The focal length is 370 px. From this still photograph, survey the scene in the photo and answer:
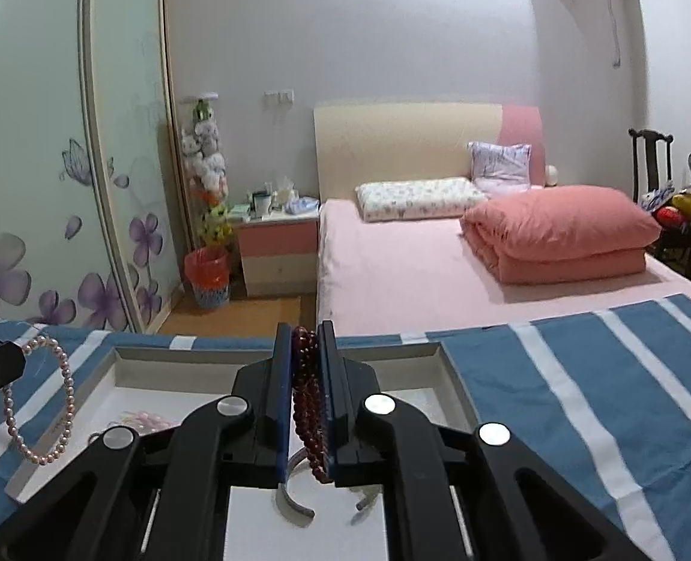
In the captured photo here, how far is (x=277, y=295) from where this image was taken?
2103 mm

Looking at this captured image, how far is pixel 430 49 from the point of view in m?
1.90

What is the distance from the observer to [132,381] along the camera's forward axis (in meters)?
0.32

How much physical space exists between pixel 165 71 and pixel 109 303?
57.10 inches

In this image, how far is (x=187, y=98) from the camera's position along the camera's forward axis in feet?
6.18

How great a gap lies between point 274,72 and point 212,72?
391 millimetres

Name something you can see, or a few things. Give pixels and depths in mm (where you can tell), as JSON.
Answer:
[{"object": "dark red bead bracelet", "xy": [308, 402]}, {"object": "tray", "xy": [449, 372], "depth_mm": 301}, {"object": "open silver bangle", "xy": [299, 501]}]

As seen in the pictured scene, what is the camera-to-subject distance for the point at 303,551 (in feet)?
0.59

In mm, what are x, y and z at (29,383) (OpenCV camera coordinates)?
(-350, 132, 294)

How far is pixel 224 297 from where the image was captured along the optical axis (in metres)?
2.01

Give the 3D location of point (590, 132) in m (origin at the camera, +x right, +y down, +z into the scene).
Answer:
(1.823, -0.997, 2.106)

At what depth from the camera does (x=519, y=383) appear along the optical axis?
0.31 meters

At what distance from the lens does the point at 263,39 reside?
1.83 meters

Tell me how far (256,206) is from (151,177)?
619 millimetres

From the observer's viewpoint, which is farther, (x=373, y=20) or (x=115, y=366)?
(x=373, y=20)

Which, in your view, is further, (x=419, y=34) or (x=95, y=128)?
(x=419, y=34)

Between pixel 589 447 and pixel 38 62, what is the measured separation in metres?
1.64

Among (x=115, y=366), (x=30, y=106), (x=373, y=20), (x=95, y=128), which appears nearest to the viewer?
(x=115, y=366)
